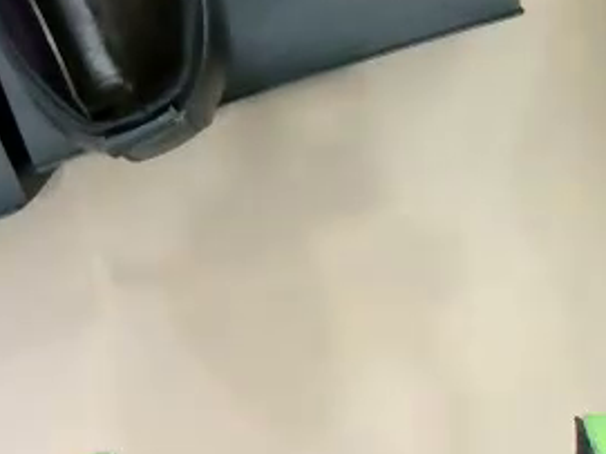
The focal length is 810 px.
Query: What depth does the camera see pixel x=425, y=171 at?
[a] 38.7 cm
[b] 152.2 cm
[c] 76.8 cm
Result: [a]
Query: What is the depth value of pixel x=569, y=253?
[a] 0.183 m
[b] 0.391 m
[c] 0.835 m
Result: [b]
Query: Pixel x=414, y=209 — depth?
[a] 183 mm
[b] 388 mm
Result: [b]
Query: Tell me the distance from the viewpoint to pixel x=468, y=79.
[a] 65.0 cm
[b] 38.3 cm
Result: [b]
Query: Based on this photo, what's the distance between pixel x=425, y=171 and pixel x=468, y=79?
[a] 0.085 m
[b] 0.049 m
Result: [b]
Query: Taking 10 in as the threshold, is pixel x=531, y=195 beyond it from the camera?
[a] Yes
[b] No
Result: [a]
